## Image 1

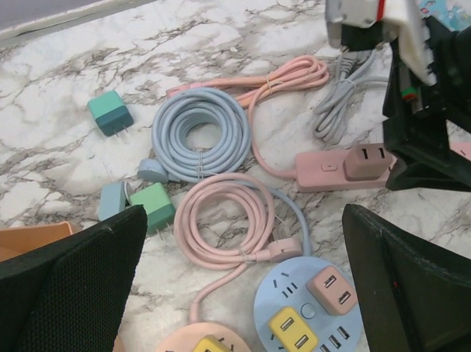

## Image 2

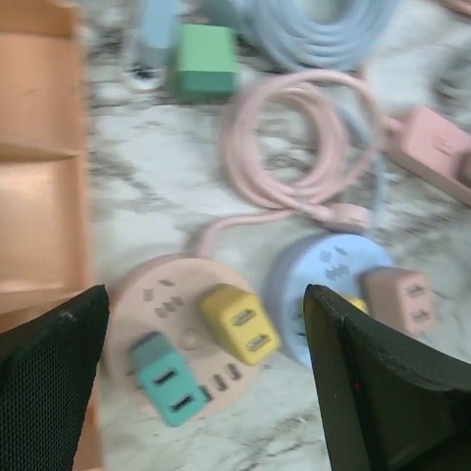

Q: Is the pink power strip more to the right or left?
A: right
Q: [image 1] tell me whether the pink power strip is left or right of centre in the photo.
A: right
